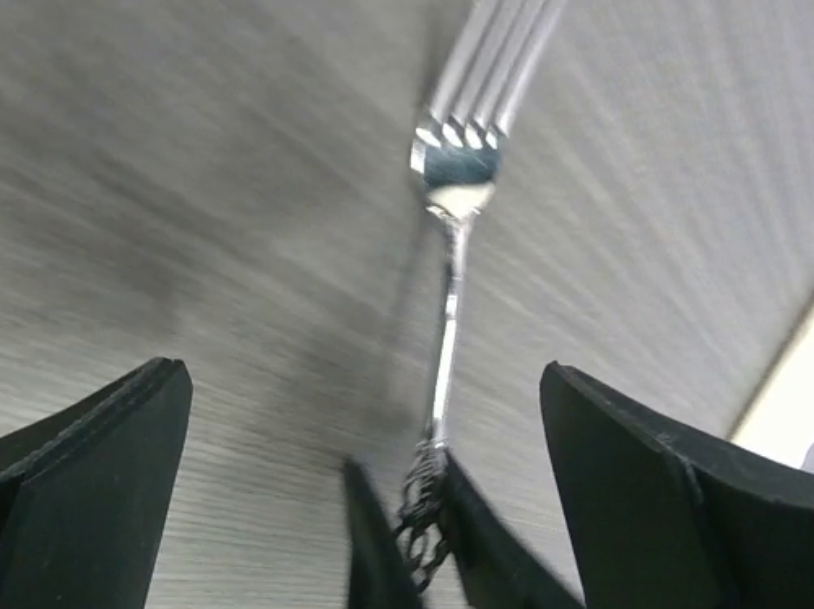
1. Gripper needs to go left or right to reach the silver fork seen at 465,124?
Pretty sure it's right.
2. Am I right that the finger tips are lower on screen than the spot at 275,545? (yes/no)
No.
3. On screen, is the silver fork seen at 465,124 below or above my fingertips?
In the picture, the silver fork seen at 465,124 is above the fingertips.
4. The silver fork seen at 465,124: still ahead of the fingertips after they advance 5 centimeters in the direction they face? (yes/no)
Yes
